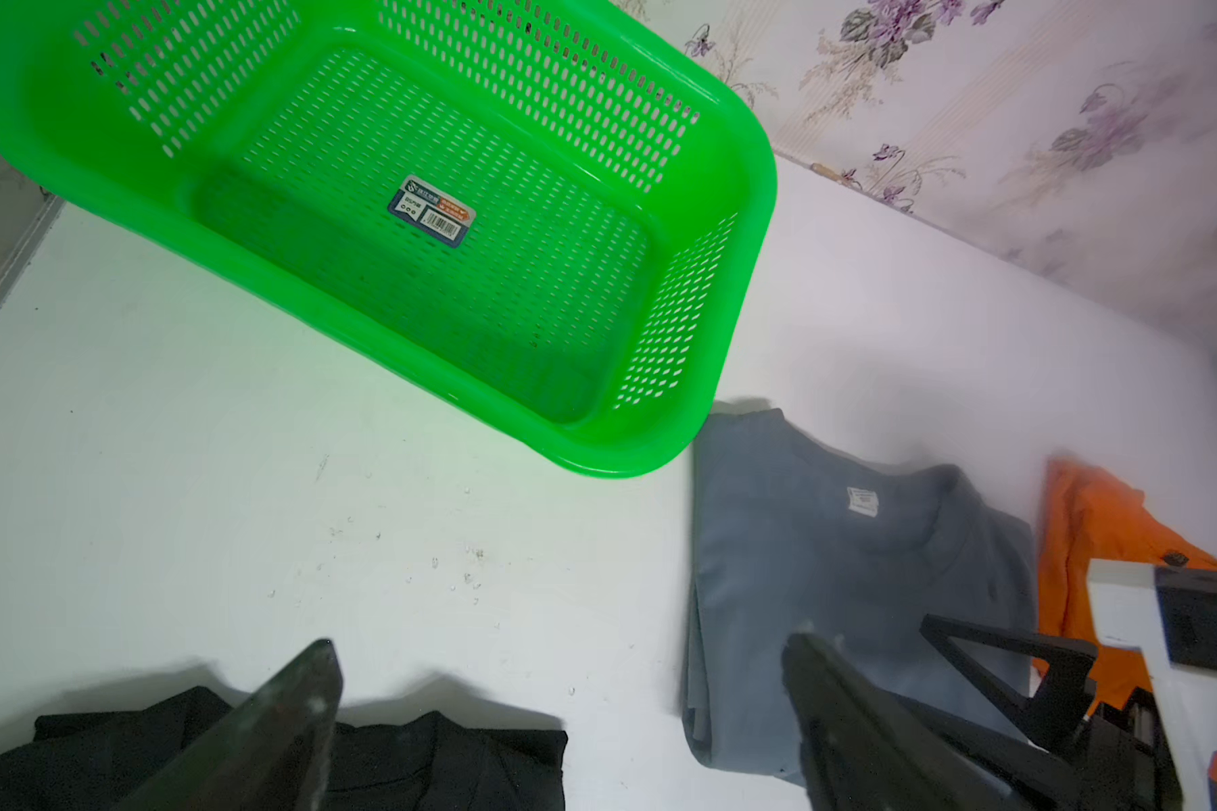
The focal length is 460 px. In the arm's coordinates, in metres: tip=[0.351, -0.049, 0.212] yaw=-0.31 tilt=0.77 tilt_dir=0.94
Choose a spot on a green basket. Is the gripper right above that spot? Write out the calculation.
Green basket: pixel (298, 139)
Spot straight below the gripper: (473, 572)
Gap right in the image ≈ -0.133 m
Gap up in the image ≈ 0.270 m
Image right, in the arm's axes = (cos(yaw), sin(yaw)) = (cos(-0.31), sin(-0.31)) = (0.952, -0.305)
Image up, in the arm's axes = (-sin(yaw), cos(yaw)) = (0.305, 0.952)
Move = gap right · image right + gap up · image up = -0.133 · (0.952, -0.305) + 0.270 · (0.305, 0.952) = (-0.044, 0.298) m
Goal = tip + move = (0.351, -0.049) + (-0.044, 0.298) = (0.307, 0.249) m
Length of the move = √((-0.044)² + 0.298²) = 0.301 m
Lined up (within 0.02 m)? 0.301 ≥ 0.02, so no
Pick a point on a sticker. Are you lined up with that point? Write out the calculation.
Sticker: pixel (424, 207)
Spot straight below the gripper: (473, 572)
Gap right in the image ≈ -0.046 m
Gap up in the image ≈ 0.234 m
Image right, in the arm's axes = (cos(yaw), sin(yaw)) = (cos(-0.31), sin(-0.31)) = (0.952, -0.305)
Image up, in the arm's axes = (-sin(yaw), cos(yaw)) = (0.305, 0.952)
Move = gap right · image right + gap up · image up = -0.046 · (0.952, -0.305) + 0.234 · (0.305, 0.952) = (0.028, 0.237) m
Goal = tip + move = (0.351, -0.049) + (0.028, 0.237) = (0.379, 0.188) m
Length of the move = √(0.028² + 0.237²) = 0.239 m
Lined up (within 0.02 m)? 0.239 ≥ 0.02, so no
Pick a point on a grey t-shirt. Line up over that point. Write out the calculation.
Grey t-shirt: pixel (839, 550)
Spot straight below the gripper: (473, 572)
Gap right in the image ≈ 0.267 m
Gap up in the image ≈ 0.008 m
Image right, in the arm's axes = (cos(yaw), sin(yaw)) = (cos(-0.31), sin(-0.31)) = (0.952, -0.305)
Image up, in the arm's axes = (-sin(yaw), cos(yaw)) = (0.305, 0.952)
Move = gap right · image right + gap up · image up = 0.267 · (0.952, -0.305) + 0.008 · (0.305, 0.952) = (0.257, -0.074) m
Goal = tip + move = (0.351, -0.049) + (0.257, -0.074) = (0.608, -0.123) m
Length of the move = √(0.257² + (-0.074)²) = 0.267 m
Lined up to begin with (within 0.02 m)? 0.267 ≥ 0.02, so no
